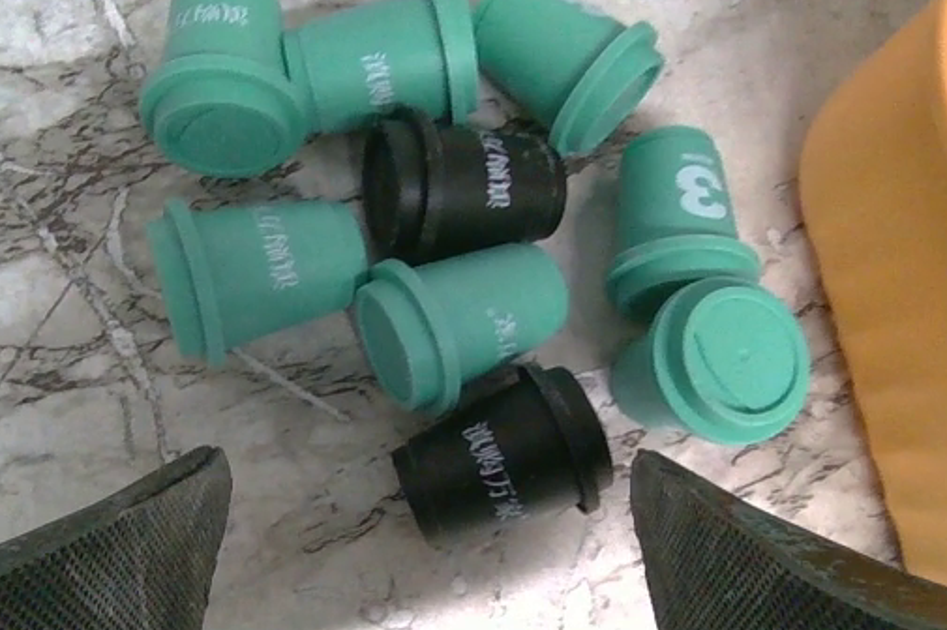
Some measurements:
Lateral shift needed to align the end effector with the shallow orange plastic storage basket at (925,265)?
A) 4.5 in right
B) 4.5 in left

A)

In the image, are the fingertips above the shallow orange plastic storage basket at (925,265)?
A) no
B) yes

A)

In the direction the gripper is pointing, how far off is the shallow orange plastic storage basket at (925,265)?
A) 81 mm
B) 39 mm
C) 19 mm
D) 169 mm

B)

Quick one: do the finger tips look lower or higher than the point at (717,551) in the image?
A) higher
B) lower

A)

